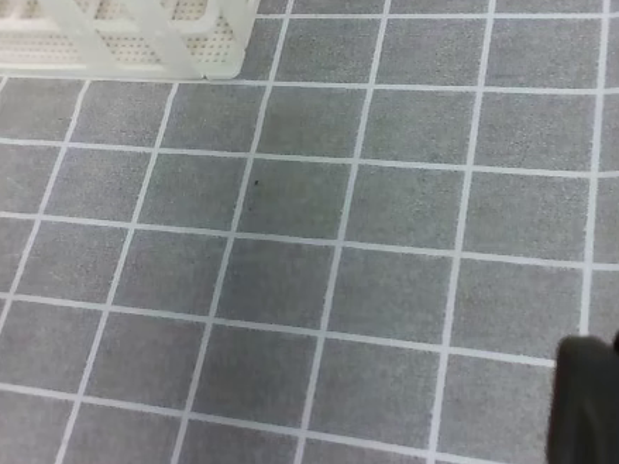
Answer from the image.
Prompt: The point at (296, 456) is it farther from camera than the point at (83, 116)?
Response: no

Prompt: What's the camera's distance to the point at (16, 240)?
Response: 38.0 cm

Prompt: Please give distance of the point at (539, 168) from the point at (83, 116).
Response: 20.8 cm

